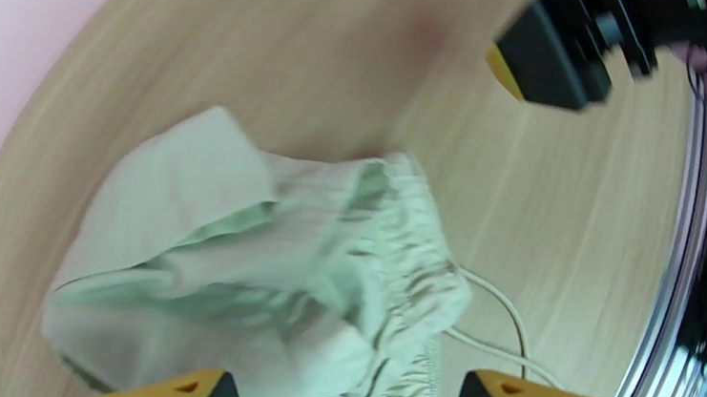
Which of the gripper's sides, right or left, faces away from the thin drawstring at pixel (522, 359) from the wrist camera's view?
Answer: left
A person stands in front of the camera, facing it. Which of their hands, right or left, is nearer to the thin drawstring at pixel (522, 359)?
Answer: left
